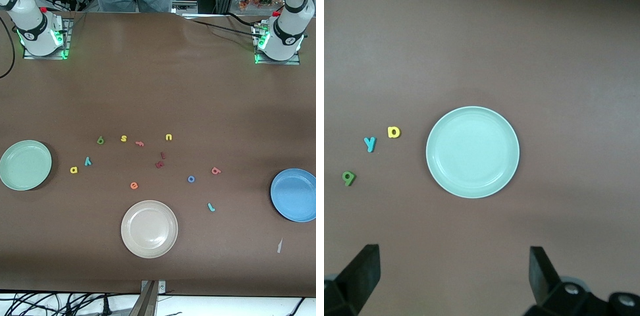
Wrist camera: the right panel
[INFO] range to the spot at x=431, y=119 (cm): 55.4
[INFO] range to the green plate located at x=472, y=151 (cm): 56.1
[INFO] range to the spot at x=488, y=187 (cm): 56.8
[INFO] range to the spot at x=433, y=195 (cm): 58.3
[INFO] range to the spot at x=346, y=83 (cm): 53.9
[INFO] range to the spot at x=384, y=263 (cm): 61.0
